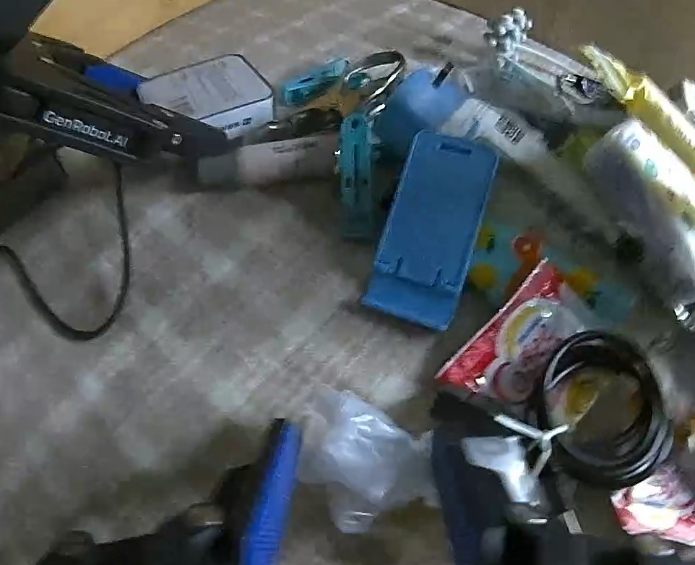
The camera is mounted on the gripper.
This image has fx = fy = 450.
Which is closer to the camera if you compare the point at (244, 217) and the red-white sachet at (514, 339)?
the red-white sachet at (514, 339)
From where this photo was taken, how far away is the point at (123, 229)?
20.4 cm
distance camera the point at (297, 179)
21.6 cm
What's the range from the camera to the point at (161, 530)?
6.6 cm
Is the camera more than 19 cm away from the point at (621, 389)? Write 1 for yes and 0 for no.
0
